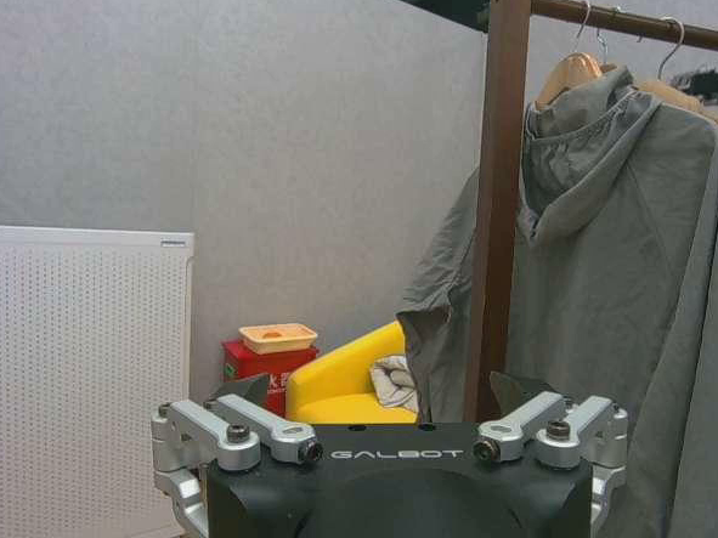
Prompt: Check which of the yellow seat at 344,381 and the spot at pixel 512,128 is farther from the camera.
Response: yellow seat at 344,381

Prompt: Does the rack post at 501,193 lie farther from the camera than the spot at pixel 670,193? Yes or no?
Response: yes

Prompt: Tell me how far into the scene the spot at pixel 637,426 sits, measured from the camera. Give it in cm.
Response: 50.0

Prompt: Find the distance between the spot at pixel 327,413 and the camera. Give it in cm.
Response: 178.5

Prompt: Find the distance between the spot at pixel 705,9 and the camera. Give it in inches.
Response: 63.9

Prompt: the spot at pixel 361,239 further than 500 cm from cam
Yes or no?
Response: no

